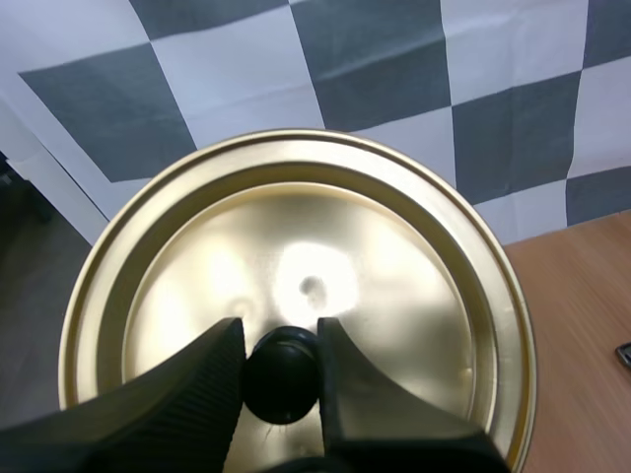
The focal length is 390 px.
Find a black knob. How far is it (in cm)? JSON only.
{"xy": [281, 373], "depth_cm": 11.3}
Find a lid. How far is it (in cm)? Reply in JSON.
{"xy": [286, 227], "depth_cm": 15.3}
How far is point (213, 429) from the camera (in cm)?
9.5
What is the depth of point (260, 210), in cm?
15.4
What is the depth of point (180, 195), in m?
0.151
